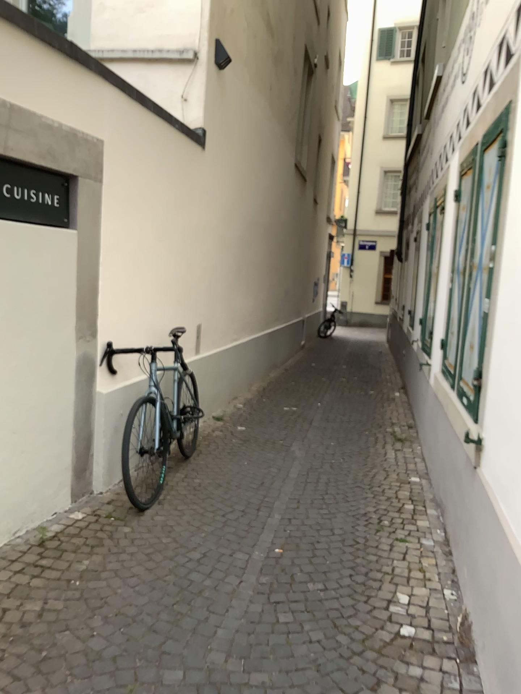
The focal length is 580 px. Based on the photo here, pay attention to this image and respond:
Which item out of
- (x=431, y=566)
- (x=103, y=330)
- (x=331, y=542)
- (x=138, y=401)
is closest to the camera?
(x=431, y=566)

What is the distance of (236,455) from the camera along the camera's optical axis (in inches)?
188

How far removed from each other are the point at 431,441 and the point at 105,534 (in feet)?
8.07

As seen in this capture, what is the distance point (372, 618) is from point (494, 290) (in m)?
1.52

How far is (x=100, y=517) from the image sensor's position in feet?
10.8

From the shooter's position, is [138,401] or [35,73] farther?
[138,401]

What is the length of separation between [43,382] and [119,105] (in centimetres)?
175

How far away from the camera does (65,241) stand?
123 inches

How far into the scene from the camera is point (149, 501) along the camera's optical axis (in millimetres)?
3598

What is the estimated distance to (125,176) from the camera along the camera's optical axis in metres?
3.72

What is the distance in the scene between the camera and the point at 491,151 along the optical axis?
2.88 meters

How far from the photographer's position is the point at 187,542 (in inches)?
124

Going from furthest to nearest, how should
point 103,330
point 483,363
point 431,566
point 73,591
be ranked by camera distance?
point 103,330, point 431,566, point 483,363, point 73,591

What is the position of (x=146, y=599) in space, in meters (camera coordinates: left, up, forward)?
(0.51, -1.12, 2.58)

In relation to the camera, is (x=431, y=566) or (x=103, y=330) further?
(x=103, y=330)

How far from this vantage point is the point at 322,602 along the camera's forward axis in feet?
8.75

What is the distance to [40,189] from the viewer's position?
296 centimetres

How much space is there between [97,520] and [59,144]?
6.68 feet

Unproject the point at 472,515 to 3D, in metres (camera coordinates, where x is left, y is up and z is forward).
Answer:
(-0.91, -0.73, 2.52)

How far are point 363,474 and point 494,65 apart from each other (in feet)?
9.36

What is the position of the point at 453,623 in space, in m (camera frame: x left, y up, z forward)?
(-0.81, -1.19, 2.49)

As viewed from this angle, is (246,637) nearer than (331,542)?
Yes

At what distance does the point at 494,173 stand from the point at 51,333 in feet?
7.73
